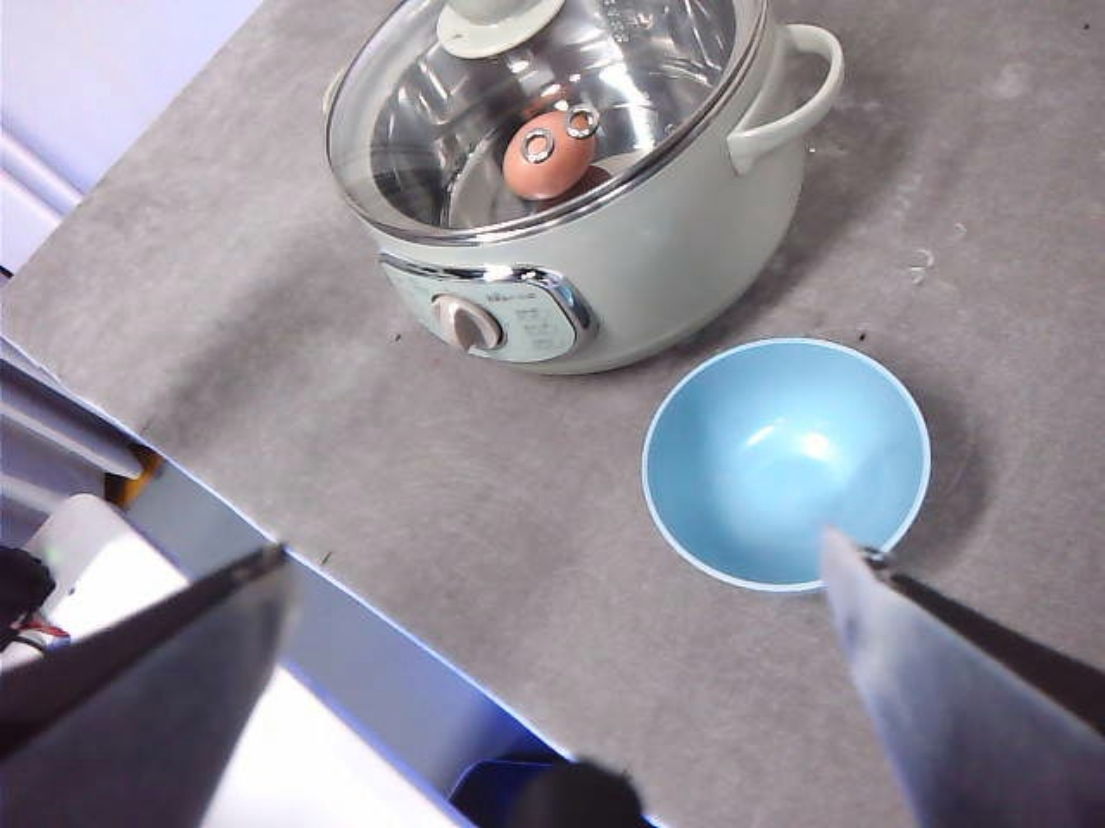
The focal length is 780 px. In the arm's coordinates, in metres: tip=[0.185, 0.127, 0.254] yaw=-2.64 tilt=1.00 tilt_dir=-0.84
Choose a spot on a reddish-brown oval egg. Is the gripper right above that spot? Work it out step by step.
Reddish-brown oval egg: at (530, 180)
Where the gripper would land: (748, 783)
Gap right in the image ≈ -0.075 m
Gap up in the image ≈ 0.306 m
Image right, in the arm's axes = (cos(yaw), sin(yaw)) = (cos(-2.64), sin(-2.64)) = (-0.877, -0.481)
Image up, in the arm's axes = (-sin(yaw), cos(yaw)) = (0.481, -0.877)
Move = gap right × image right + gap up × image up = -0.075 × (-0.877, -0.481) + 0.306 × (0.481, -0.877) = (0.213, -0.232) m
Goal = tip + move = (0.185, 0.127) + (0.213, -0.232) = (0.398, -0.105) m
Length of the move = √(0.213² + (-0.232)²) = 0.315 m
Lined up (within 0.02 m)? 0.315 ≥ 0.02, so no
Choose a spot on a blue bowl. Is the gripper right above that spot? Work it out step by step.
Blue bowl: at (788, 439)
Where the gripper would land: (748, 783)
Gap right in the image ≈ 0.040 m
Gap up in the image ≈ 0.150 m
Image right, in the arm's axes = (cos(yaw), sin(yaw)) = (cos(-2.64), sin(-2.64)) = (-0.877, -0.481)
Image up, in the arm's axes = (-sin(yaw), cos(yaw)) = (0.481, -0.877)
Move = gap right × image right + gap up × image up = 0.040 × (-0.877, -0.481) + 0.150 × (0.481, -0.877) = (0.037, -0.151) m
Goal = tip + move = (0.185, 0.127) + (0.037, -0.151) = (0.222, -0.024) m
Length of the move = √(0.037² + (-0.151)²) = 0.155 m
Lined up (within 0.02 m)? 0.155 ≥ 0.02, so no
